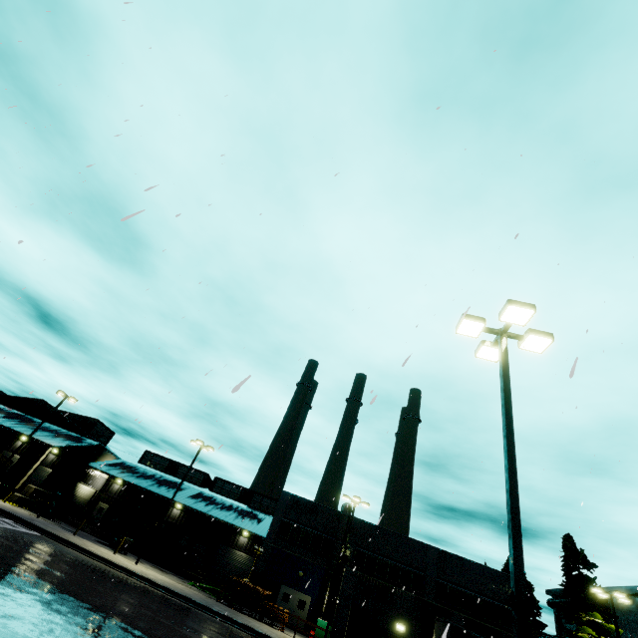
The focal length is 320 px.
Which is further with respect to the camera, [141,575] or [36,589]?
[141,575]

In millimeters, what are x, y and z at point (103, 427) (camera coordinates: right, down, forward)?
(-29980, 15025, 44312)

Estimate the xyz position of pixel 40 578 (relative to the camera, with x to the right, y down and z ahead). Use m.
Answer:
(-10.94, 10.19, 12.52)

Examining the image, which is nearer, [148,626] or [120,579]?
[148,626]

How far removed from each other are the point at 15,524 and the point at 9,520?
107 centimetres

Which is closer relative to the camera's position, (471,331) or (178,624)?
(471,331)

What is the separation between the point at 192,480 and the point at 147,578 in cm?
2668

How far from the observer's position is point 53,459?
3916 cm

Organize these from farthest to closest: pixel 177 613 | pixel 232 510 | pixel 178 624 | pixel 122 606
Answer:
pixel 232 510 → pixel 177 613 → pixel 178 624 → pixel 122 606

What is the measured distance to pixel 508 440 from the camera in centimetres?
719

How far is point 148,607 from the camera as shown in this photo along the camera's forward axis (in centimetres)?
1523

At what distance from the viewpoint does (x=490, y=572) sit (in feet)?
103

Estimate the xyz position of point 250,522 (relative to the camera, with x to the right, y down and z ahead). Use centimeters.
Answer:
(-787, 2349, 3675)

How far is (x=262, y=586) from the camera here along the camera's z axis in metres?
30.5

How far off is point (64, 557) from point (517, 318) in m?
25.9

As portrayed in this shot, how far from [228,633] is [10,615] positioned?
1300cm

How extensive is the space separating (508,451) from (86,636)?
41.5 ft

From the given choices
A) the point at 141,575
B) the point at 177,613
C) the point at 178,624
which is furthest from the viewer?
the point at 141,575

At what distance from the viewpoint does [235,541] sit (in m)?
38.8

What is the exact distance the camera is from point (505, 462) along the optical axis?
6.97 meters

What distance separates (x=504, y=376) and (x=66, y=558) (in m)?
24.7

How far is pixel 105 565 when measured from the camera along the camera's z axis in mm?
21094

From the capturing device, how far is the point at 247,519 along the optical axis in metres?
37.3
